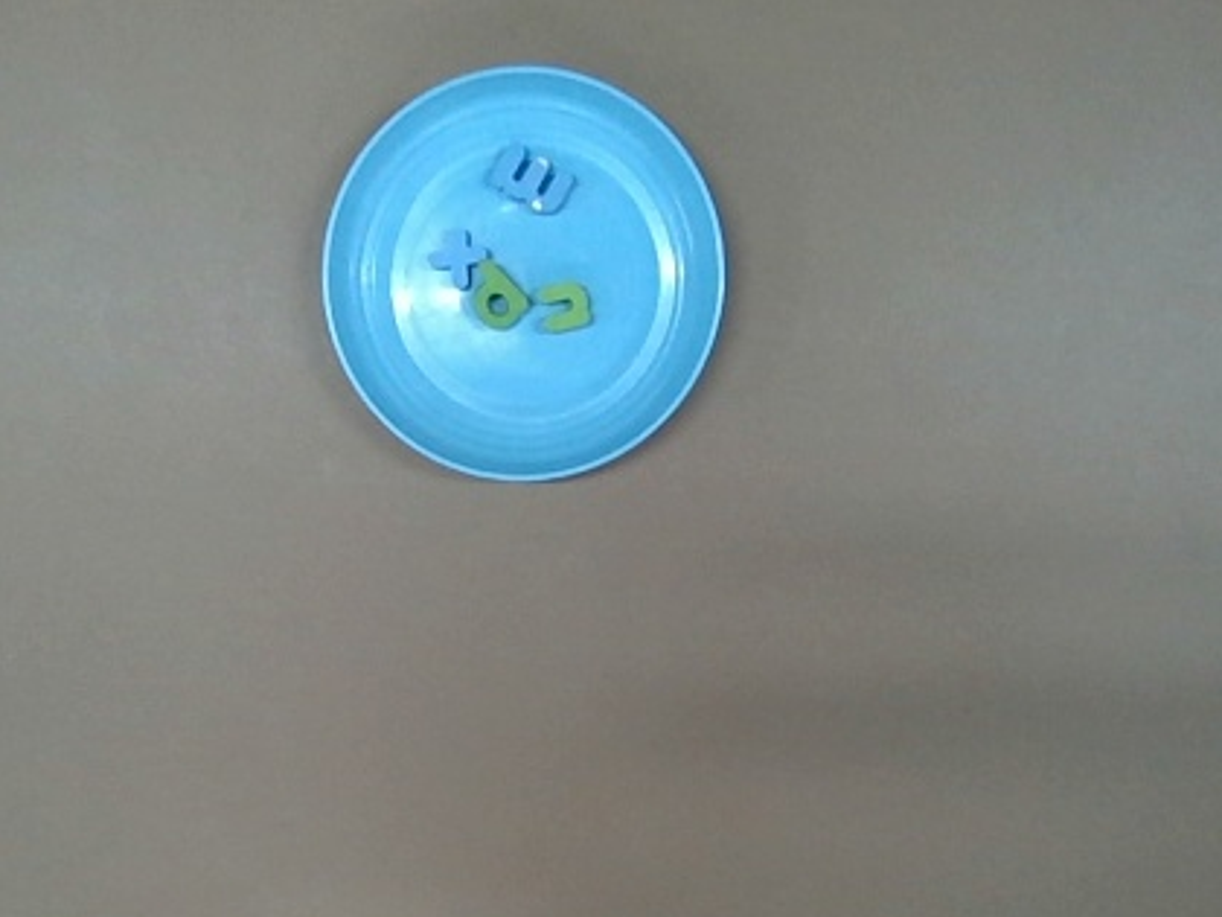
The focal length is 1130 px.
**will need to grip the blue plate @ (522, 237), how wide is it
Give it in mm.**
About 199 mm, judging by the image.

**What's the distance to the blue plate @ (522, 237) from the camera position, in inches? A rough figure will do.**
23 in from the camera.

